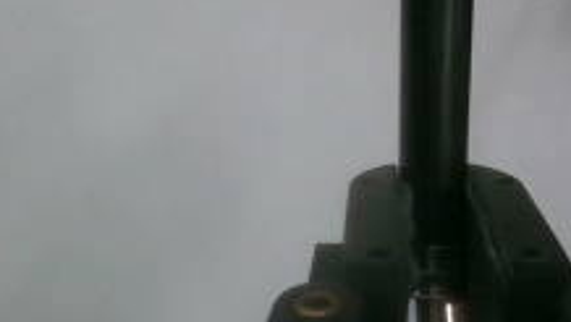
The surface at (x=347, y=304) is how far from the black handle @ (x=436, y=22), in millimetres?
Roughly 41 millimetres.

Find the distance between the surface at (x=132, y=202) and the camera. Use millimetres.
That's 210 millimetres.

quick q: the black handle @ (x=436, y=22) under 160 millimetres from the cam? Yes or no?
Yes

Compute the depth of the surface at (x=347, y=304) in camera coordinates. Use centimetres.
Close to 6.2 centimetres.

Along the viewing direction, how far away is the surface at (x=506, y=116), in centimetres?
I'd say 25.0 centimetres.

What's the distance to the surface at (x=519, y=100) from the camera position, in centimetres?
Close to 25.5 centimetres.

